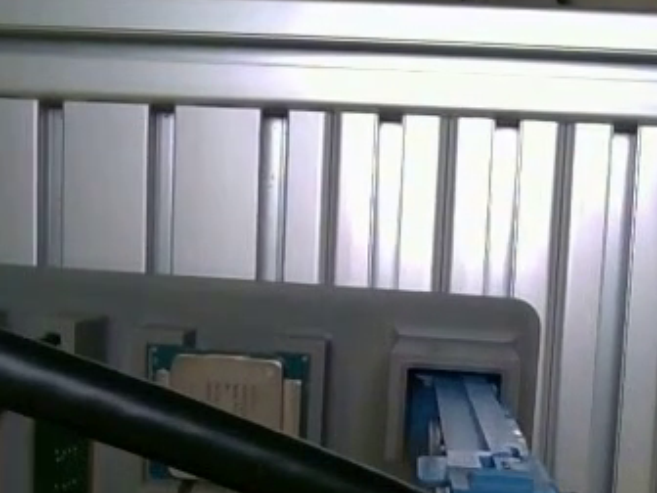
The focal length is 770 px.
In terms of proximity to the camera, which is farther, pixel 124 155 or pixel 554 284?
pixel 124 155

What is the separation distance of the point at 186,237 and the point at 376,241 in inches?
2.61

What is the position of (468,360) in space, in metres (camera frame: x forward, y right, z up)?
(0.220, 0.041, -0.033)

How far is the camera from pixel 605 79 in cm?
25.9

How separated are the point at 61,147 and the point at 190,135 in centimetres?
4.7

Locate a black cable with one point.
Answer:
(98, 403)

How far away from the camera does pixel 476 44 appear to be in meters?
0.26

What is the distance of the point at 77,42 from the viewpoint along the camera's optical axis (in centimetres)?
28.7

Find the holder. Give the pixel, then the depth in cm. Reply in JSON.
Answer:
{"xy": [350, 325], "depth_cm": 26.2}

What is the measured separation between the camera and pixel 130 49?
0.28 m

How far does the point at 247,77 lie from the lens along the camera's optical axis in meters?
0.28

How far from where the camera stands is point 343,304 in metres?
0.26

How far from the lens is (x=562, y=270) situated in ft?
0.85

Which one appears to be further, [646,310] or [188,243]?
[188,243]

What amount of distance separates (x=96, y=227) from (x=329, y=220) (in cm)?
8.2

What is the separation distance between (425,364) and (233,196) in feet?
0.31

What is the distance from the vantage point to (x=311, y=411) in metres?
0.25

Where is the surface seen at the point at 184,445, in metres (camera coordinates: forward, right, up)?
(0.075, -0.014, -0.019)
